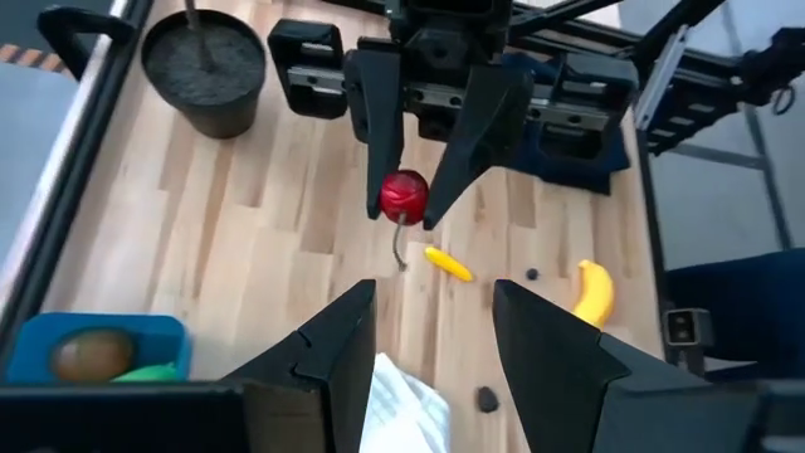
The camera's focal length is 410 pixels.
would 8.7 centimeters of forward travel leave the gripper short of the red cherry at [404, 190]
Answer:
No.
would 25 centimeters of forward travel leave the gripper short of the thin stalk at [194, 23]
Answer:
Yes.
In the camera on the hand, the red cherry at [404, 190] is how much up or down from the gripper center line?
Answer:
Up 1.3 centimeters.
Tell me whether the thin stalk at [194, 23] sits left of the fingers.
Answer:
Yes.
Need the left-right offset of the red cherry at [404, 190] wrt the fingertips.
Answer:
Left 1.1 centimeters.
